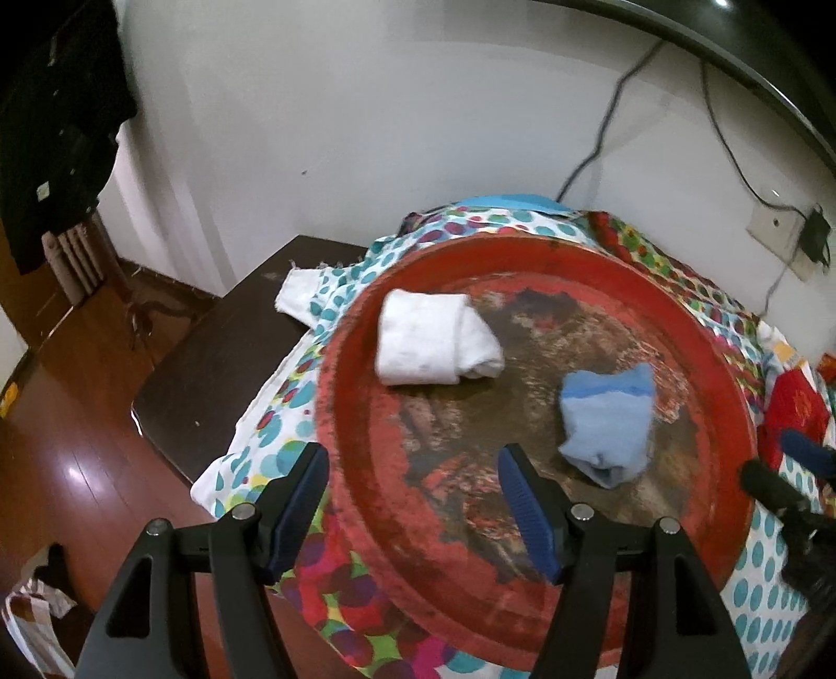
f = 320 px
**Measure the width of the white rolled sock at (436, 339) from the image.**
Roughly 7.1 centimeters

**Which is the more distant of the red tray and the white rolled sock at (436, 339)?**
The white rolled sock

**What depth would a depth sensor at the camera report for the light blue rolled sock at (608, 423)?**
Roughly 14.9 centimeters

**The red tray at (360, 527) is how far from the light blue rolled sock at (608, 423)?**
Roughly 13.6 centimeters

